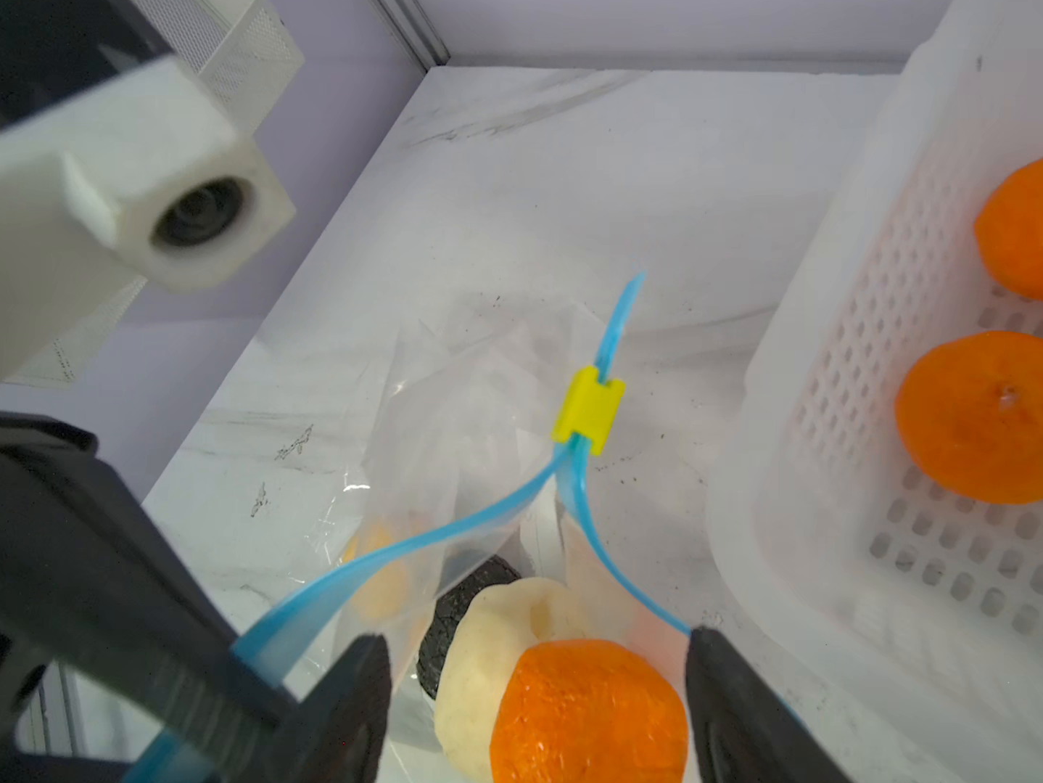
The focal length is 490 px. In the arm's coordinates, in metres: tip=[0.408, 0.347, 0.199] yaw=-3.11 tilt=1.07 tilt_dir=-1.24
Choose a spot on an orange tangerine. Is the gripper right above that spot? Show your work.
Orange tangerine: at (589, 733)
Where the gripper would land: (651, 664)
Offset right in the image ≈ -0.018 m
Offset up in the image ≈ -0.016 m
Image right, in the arm's axes = (cos(yaw), sin(yaw)) = (cos(-3.11), sin(-3.11)) = (-1.000, -0.032)
Image up, in the arm's axes = (-sin(yaw), cos(yaw)) = (0.032, -1.000)
Move = offset right * image right + offset up * image up = -0.018 * (-1.000, -0.032) + (-0.016) * (0.032, -1.000) = (0.017, 0.017) m
Goal = tip + move = (0.408, 0.347) + (0.017, 0.017) = (0.425, 0.364) m
Distance to move = sqrt(0.017^2 + 0.017^2) = 0.024 m
Lined up (within 0.02 m)? 0.024 >= 0.02, so no
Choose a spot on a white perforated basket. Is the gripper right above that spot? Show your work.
White perforated basket: at (823, 408)
Where the gripper would land: (651, 664)
Offset right in the image ≈ 0.071 m
Offset up in the image ≈ 0.076 m
Image right, in the arm's axes = (cos(yaw), sin(yaw)) = (cos(-3.11), sin(-3.11)) = (-1.000, -0.032)
Image up, in the arm's axes = (-sin(yaw), cos(yaw)) = (0.032, -1.000)
Move = offset right * image right + offset up * image up = 0.071 * (-1.000, -0.032) + 0.076 * (0.032, -1.000) = (-0.069, -0.078) m
Goal = tip + move = (0.408, 0.347) + (-0.069, -0.078) = (0.339, 0.269) m
Distance to move = sqrt((-0.069)^2 + (-0.078)^2) = 0.104 m
Lined up (within 0.02 m)? 0.104 >= 0.02, so no
